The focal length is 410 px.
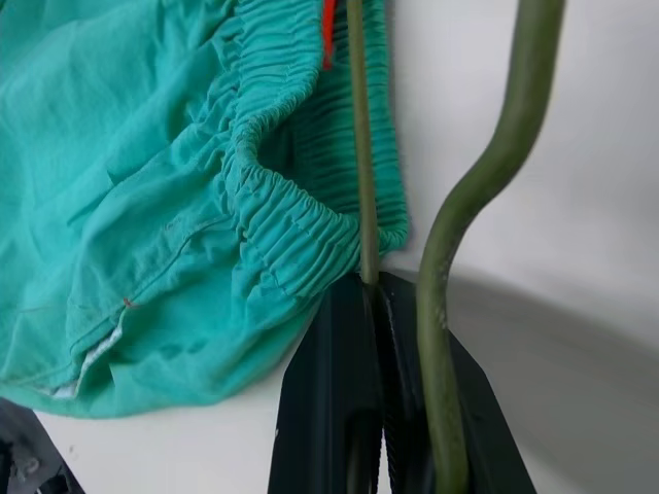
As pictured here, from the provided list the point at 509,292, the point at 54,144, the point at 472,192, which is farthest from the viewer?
the point at 54,144

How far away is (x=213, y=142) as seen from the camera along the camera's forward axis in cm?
10.8

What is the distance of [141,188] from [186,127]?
2.3 cm

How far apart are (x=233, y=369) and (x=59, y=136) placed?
115 mm

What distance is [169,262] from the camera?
0.12 metres

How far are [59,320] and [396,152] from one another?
142 millimetres

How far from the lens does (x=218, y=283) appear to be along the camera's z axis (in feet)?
0.37

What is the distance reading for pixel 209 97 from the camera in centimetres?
11.1

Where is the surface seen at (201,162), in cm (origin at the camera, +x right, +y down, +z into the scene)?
(-3.7, -2.5, 11.7)

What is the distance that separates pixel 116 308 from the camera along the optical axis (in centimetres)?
12.7

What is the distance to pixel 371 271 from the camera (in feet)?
0.26

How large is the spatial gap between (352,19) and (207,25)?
0.05m

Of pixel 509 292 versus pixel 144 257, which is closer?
pixel 509 292

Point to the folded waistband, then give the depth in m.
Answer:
[298,220], 0.087 m

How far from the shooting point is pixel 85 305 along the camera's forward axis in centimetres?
13.4

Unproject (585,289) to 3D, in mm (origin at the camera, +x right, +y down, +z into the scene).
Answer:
(51, 8, 78)

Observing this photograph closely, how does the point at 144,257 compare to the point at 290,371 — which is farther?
the point at 144,257

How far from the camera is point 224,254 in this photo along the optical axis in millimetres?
113
